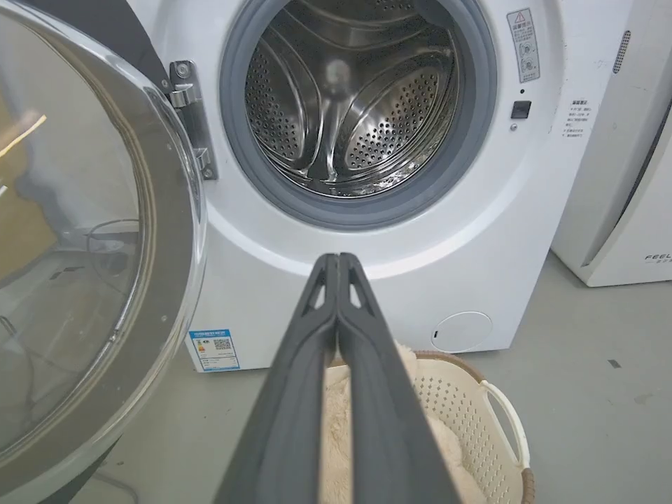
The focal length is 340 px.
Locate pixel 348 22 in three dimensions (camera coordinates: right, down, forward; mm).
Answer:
(24, -448, 646)

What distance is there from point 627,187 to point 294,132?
0.747 meters

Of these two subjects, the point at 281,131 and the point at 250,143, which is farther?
the point at 281,131

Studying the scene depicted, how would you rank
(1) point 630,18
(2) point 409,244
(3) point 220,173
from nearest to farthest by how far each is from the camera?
1. (3) point 220,173
2. (2) point 409,244
3. (1) point 630,18

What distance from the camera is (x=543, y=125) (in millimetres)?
426

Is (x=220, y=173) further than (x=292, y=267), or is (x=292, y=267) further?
(x=292, y=267)

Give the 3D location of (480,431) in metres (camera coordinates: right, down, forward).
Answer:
(0.195, 0.243, 0.457)

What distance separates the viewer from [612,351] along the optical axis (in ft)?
2.253

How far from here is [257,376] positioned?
26.66 inches

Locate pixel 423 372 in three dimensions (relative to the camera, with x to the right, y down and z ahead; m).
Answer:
(0.134, 0.185, 0.526)

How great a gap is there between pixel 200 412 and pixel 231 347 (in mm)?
134

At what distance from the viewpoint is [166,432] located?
59.6cm

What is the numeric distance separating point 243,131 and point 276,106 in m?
0.371

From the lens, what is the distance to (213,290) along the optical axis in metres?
0.537

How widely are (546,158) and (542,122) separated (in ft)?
0.155

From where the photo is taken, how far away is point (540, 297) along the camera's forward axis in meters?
0.827

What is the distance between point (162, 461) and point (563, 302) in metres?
0.900

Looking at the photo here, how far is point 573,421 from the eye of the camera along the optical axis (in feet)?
1.882

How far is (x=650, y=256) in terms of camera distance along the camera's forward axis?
775 millimetres

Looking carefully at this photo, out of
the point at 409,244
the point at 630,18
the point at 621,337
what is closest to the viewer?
the point at 409,244

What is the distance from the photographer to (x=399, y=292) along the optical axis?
0.563 m

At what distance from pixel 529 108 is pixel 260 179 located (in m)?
0.361
